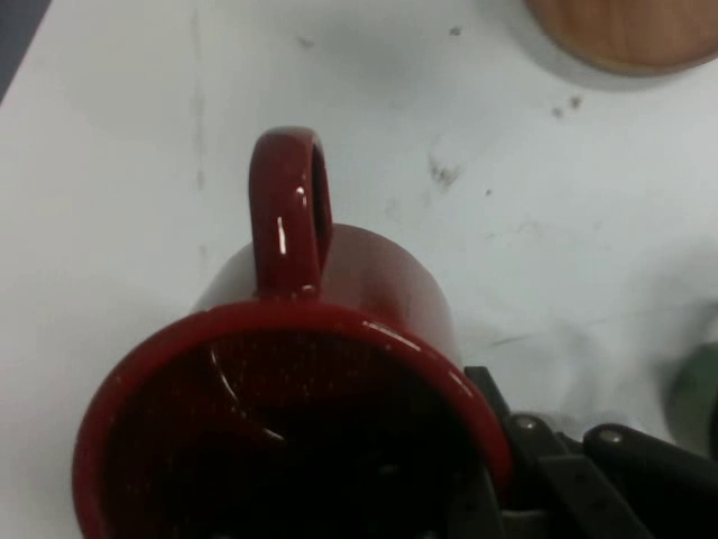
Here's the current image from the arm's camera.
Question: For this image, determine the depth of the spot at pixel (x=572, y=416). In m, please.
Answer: The spot at pixel (x=572, y=416) sits about 0.388 meters away.

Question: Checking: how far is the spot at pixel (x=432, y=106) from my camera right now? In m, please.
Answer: Maybe 0.402 meters.

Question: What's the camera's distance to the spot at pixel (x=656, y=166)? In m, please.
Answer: Close to 0.389 meters.

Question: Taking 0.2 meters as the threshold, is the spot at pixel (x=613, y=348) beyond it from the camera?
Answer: yes

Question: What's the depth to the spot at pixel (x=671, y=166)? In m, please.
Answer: Looks like 0.389 meters.

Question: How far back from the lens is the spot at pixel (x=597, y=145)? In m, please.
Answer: It's 0.393 meters away.

